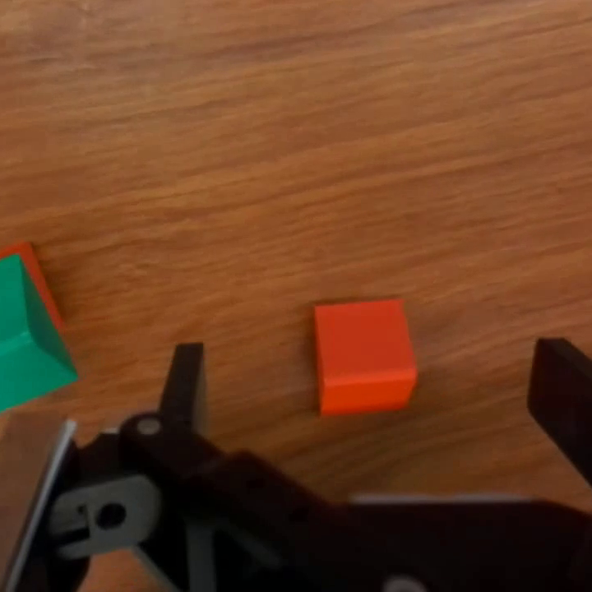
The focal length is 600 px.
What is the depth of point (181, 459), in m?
0.10
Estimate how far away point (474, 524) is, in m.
0.09
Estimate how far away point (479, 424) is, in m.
0.21
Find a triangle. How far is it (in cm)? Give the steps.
Position in the image: (365, 344)
Opposite edges: (361, 302), (370, 411)
Size in the image = sqrt((370 - 361)^2 + (411 - 302)^2) = 109 px
Actual size ≈ 3.8 cm
Distance = focal length * actual size / size in the image = 600 * 3.8 / 109 = 20.9 cm
